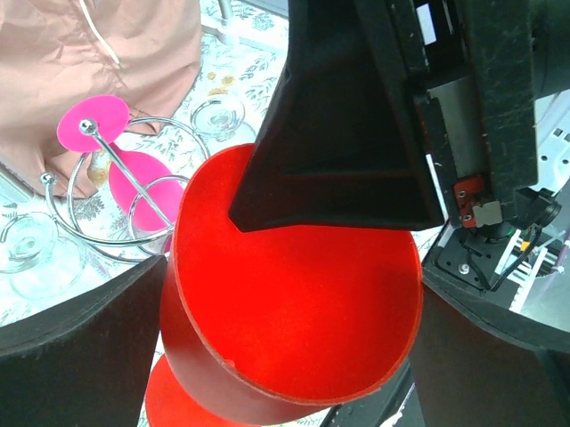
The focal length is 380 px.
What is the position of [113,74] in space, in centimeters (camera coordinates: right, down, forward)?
(-27.9, -22.7, 62.4)

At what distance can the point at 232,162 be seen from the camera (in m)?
0.14

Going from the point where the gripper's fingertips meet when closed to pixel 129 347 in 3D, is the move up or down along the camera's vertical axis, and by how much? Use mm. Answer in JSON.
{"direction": "down", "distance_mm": 18}

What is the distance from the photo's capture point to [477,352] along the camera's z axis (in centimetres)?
8.4

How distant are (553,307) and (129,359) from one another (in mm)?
556

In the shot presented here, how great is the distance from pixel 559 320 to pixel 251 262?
1.650 feet

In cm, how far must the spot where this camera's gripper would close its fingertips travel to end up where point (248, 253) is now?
1.9

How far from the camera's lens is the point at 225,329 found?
15.6 centimetres

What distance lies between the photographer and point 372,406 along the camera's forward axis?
45.8 cm

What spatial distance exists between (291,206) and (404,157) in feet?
0.15

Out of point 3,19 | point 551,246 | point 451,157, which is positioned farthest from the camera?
point 551,246

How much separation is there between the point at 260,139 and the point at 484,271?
1.605 ft

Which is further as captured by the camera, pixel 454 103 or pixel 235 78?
pixel 235 78

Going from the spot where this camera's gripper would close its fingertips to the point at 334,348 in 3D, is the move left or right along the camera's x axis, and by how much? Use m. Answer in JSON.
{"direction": "right", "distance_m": 0.019}

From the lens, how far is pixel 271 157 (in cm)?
12.5

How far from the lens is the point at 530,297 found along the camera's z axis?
50.0 centimetres

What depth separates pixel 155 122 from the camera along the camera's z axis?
0.68 metres

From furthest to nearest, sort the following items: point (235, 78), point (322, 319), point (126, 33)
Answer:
point (235, 78), point (126, 33), point (322, 319)

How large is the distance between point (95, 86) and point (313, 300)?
58.9cm

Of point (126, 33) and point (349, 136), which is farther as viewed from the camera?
point (126, 33)

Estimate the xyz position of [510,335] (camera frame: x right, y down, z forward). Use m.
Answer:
(0.046, 0.025, 0.076)

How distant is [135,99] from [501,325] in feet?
2.34

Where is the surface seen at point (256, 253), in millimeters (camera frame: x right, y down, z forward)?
(-12, 17, 161)

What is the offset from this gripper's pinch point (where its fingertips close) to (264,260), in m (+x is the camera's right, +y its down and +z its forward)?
(-0.008, -0.001, 0.013)

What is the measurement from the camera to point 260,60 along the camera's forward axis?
0.76 metres

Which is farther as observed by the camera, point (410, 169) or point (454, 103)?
point (410, 169)

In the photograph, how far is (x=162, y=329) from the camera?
12.5 centimetres
